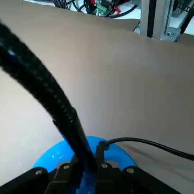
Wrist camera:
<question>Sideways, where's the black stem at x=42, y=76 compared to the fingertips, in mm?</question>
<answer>left by 11 millimetres</answer>
